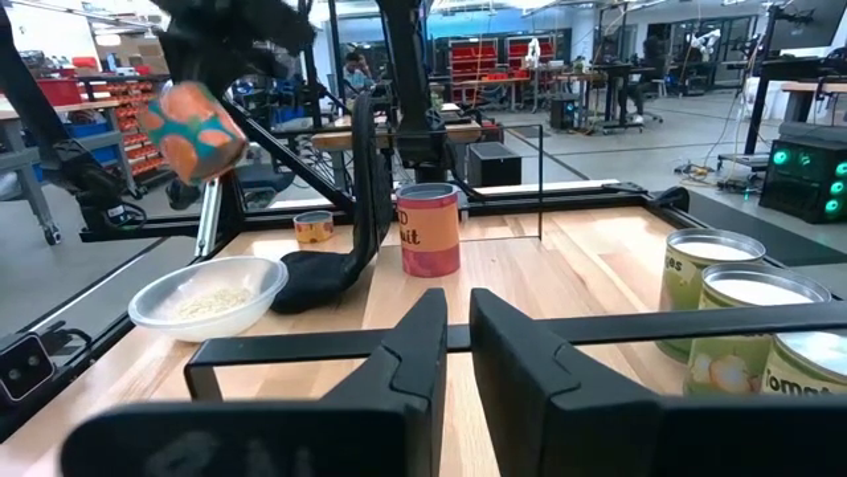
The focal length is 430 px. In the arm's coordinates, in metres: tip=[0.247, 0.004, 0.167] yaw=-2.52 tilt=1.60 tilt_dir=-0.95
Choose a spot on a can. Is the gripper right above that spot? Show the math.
Can: pixel (189, 127)
Where the gripper would land: below the picture
Offset right in the picture ≈ -0.212 m
Offset up in the picture ≈ 0.285 m
Picture right, in the arm's axes = (cos(yaw), sin(yaw)) = (cos(-2.52), sin(-2.52)) = (-0.813, -0.582)
Picture up, in the arm's axes = (-sin(yaw), cos(yaw)) = (0.582, -0.813)
Move = offset right × picture right + offset up × picture up = -0.212 × (-0.813, -0.582) + 0.285 × (0.582, -0.813) = (0.338, -0.108) m
Goal = tip + move = (0.247, 0.004) + (0.338, -0.108) = (0.585, -0.104) m
Length of the move = √(0.338² + (-0.108)²) = 0.355 m
Lined up (within 0.02 m)? 0.355 ≥ 0.02, so no
